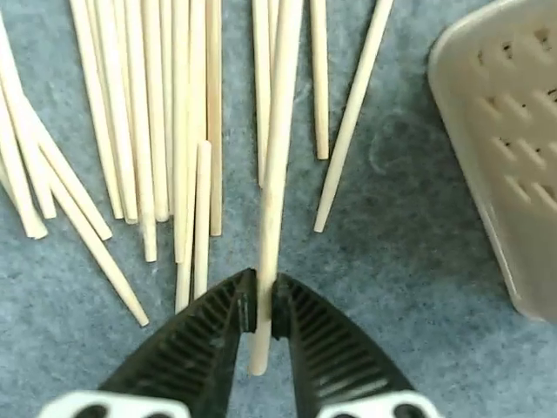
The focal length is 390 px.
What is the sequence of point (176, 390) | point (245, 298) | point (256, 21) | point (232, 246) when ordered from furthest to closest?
1. point (232, 246)
2. point (256, 21)
3. point (245, 298)
4. point (176, 390)

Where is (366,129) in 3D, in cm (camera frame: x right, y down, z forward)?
(3.3, -3.4, 16.4)

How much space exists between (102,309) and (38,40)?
112 millimetres

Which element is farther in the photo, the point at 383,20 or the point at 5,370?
the point at 5,370

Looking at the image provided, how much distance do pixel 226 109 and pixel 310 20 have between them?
4.7 centimetres

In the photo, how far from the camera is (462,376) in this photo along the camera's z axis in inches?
7.66

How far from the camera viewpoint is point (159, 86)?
0.489 feet

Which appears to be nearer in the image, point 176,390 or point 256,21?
point 176,390

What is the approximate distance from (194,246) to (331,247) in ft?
0.197

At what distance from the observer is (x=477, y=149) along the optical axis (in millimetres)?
157

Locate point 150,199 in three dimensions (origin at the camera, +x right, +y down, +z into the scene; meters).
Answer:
(-0.056, -0.004, 0.158)

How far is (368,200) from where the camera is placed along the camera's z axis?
17.2cm

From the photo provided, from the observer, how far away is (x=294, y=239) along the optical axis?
0.173 meters

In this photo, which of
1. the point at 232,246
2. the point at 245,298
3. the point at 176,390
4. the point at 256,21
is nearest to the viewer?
the point at 176,390

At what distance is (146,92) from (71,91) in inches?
1.18

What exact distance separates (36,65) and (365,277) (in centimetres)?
16.0

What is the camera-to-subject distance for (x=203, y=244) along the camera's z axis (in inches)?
6.52

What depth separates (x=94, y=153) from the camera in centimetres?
16.0

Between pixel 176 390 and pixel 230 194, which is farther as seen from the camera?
pixel 230 194

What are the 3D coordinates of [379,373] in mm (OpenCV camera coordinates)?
(19, 35, 84)

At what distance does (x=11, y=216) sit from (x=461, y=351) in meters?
0.212

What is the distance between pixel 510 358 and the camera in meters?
0.195

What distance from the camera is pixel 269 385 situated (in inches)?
7.42
